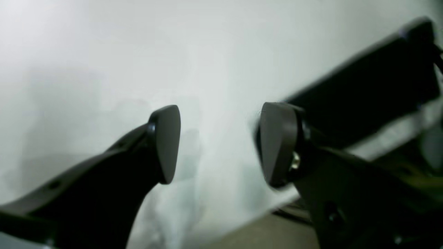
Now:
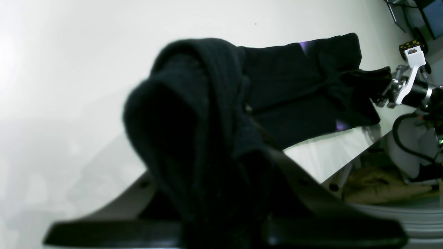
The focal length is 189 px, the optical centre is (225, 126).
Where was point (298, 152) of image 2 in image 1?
hidden
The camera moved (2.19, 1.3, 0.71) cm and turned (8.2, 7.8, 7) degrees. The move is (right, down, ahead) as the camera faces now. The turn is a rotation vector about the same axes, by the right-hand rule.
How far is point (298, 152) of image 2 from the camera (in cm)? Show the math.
Same point in image 1: hidden, so can't triangulate
Depth ≈ 31.2 cm
